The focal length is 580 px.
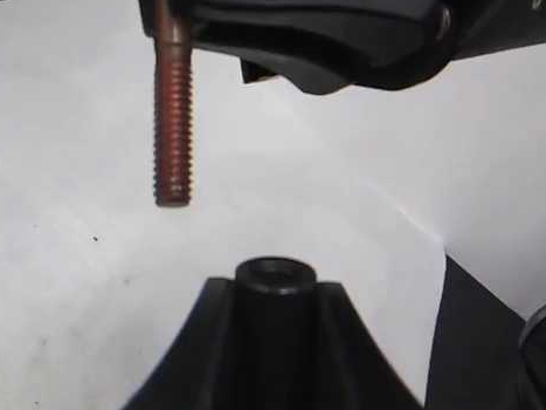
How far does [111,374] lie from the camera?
36.9cm

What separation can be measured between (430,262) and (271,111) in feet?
0.790

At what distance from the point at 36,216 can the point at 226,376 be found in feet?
1.187

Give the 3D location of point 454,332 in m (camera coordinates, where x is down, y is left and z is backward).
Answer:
(0.118, -0.170, -0.562)

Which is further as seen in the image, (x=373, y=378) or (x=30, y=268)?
(x=30, y=268)

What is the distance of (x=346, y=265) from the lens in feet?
1.793

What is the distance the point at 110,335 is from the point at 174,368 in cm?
31.6

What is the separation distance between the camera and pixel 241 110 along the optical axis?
2.099ft

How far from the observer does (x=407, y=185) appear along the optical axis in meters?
0.636

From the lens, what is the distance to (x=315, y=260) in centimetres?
52.9

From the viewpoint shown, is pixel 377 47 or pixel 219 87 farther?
pixel 219 87

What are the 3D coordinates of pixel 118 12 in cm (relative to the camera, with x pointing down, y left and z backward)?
(-23.2, 18.6, -68.0)

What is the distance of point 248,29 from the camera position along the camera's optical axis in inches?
6.17

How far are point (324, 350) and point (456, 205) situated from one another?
561 millimetres

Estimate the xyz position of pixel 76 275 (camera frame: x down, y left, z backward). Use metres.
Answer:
(0.048, 0.135, -0.403)

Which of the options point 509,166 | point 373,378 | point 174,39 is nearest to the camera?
point 373,378

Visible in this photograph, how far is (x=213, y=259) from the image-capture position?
472 mm

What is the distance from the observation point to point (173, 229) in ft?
1.554

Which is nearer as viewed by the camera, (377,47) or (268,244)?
(377,47)

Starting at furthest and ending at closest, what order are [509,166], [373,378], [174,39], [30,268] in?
[509,166] → [30,268] → [174,39] → [373,378]

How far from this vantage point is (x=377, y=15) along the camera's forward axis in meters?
0.150

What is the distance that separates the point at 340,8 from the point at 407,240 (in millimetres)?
495

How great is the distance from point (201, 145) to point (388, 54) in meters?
0.408
